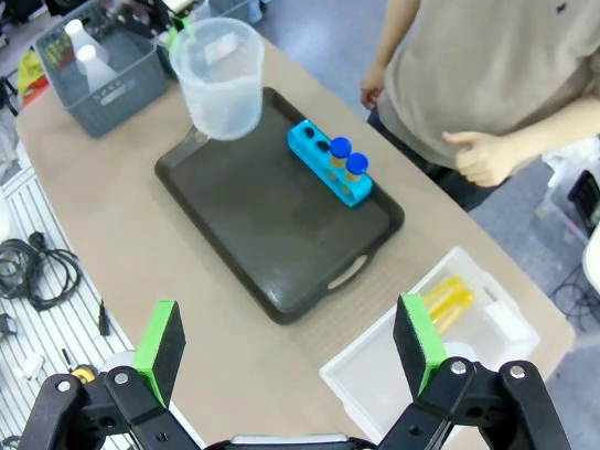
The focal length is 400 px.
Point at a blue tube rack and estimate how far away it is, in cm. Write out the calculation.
Pixel: (308, 141)
Endpoints: (294, 127), (364, 197)
Size in the image = √((364 - 294)² + (197 - 127)²) = 99 px
Real size ≈ 17.4 cm
Distance = focal length · real size / size in the image = 400 · 17.4 / 99 = 70.3 cm
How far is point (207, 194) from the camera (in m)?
0.719
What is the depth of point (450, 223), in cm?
67.2
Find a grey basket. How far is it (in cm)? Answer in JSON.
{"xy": [99, 110], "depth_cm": 73.4}
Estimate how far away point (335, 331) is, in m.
0.609
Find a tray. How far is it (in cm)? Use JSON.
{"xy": [293, 243], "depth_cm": 67.2}
